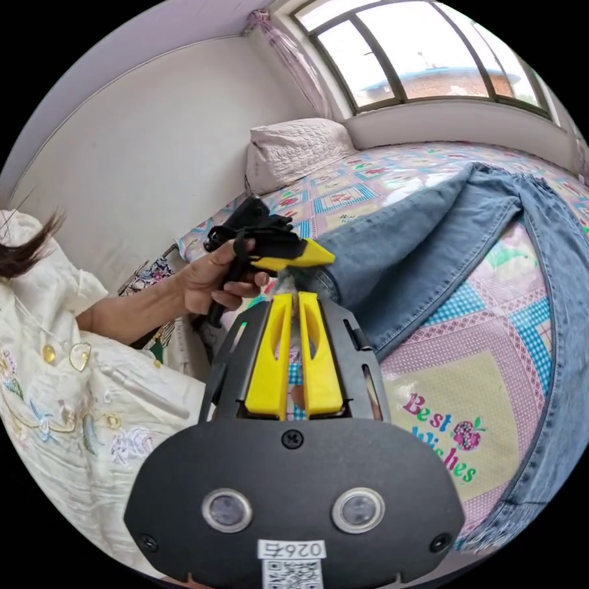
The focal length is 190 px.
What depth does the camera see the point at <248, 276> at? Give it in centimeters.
22.7 centimeters
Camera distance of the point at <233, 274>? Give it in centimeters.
22.1 centimeters
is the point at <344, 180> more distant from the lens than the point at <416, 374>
yes
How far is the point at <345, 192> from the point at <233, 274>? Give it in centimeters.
63.6 centimeters
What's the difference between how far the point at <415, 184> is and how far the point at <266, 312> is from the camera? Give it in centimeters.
38.3 centimeters
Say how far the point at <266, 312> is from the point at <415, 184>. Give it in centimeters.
68.9 centimeters
